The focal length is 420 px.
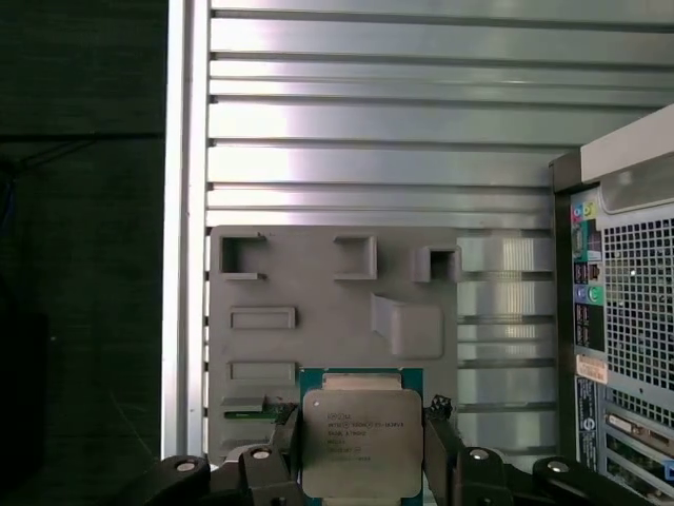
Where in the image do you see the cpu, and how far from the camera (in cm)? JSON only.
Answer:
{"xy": [360, 441], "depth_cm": 14.8}

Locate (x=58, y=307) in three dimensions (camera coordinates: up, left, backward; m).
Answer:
(-0.137, 0.784, -1.168)

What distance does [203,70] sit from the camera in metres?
0.375

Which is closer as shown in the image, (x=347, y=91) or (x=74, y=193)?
(x=347, y=91)

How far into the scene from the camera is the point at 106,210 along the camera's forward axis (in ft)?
3.895

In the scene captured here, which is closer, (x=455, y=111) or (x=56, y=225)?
(x=455, y=111)

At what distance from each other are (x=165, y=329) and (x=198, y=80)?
224 mm

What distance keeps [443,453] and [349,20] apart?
1.249 feet

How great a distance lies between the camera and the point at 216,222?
37.2cm

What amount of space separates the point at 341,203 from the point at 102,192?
1.065 m

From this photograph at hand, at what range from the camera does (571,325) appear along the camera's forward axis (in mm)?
364

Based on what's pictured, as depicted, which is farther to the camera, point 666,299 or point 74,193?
point 74,193

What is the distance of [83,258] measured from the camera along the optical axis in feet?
3.863

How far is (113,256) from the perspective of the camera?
1.180 meters

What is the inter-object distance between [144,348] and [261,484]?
1210 millimetres

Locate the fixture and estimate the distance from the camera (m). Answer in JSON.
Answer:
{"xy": [317, 306], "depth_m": 0.366}

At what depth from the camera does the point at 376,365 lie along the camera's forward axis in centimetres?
36.6

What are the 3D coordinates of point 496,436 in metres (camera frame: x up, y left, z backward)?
(-0.162, -0.146, -0.376)

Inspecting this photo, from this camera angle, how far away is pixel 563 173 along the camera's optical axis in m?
0.353
